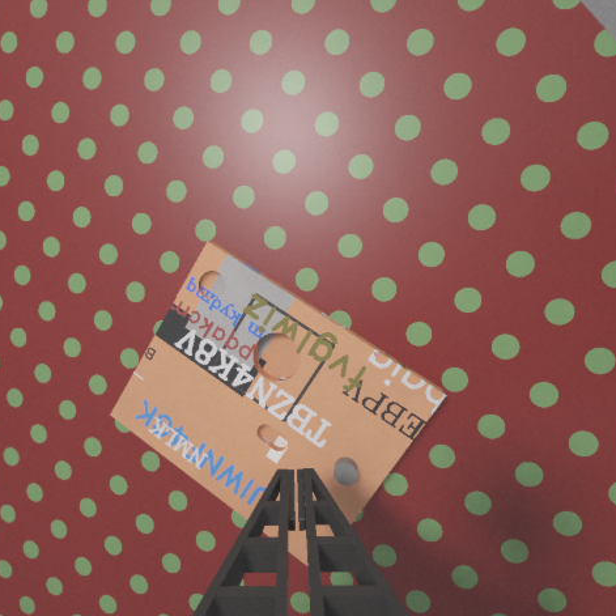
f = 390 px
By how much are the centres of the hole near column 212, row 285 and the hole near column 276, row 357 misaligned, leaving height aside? Roughly 5.1 centimeters
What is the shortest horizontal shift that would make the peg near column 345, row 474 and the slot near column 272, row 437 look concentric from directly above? Roughly 4.0 centimeters
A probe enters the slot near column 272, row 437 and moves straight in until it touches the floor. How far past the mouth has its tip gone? Roughly 0.5 centimeters
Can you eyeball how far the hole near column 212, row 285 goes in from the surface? Roughly 0.4 centimeters
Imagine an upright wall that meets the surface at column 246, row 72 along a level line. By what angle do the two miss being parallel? Roughly 90°
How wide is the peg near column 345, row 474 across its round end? Roughly 1.2 centimeters
